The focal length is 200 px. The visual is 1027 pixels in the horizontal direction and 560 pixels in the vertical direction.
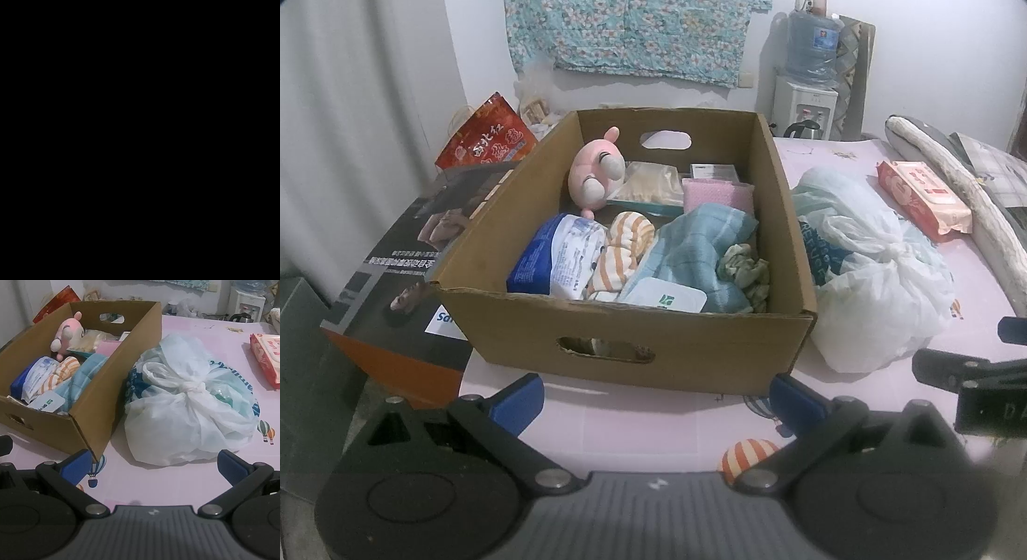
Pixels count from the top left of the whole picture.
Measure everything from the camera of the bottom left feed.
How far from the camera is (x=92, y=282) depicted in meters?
1.503

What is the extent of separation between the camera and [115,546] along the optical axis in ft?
0.145

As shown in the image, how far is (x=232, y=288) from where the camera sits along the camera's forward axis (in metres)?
1.288

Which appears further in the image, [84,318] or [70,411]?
[84,318]

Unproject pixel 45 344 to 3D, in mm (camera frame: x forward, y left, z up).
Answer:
(426, 236, 181)

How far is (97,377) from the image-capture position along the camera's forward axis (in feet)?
0.763

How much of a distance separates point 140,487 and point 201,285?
176.4cm

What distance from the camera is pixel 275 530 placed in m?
0.041

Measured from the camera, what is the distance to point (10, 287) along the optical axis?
1048 millimetres

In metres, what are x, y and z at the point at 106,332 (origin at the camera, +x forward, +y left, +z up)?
(0.487, 0.094, 0.231)

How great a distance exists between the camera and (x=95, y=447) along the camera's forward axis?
10.59 inches

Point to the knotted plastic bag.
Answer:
[190, 407]

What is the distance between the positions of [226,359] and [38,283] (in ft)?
4.877

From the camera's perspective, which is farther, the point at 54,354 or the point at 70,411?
the point at 54,354

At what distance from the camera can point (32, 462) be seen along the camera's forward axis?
0.957 ft

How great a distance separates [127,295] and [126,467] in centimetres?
178.5

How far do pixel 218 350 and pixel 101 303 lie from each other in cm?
33.5

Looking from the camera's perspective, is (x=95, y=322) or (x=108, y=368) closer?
(x=108, y=368)
